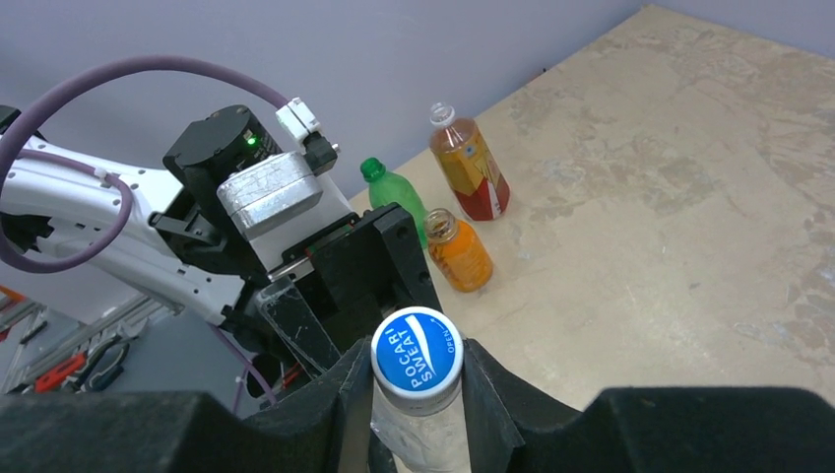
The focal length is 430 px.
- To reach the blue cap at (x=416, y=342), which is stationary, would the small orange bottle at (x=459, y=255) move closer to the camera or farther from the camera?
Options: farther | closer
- closer
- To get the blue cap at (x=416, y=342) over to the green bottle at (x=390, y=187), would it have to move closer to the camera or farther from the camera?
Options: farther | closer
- farther
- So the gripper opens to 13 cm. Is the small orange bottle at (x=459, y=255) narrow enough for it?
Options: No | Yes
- Yes
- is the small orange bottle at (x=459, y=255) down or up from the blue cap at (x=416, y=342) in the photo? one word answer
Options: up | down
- up
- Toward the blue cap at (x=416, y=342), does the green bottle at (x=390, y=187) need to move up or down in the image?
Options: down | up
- down
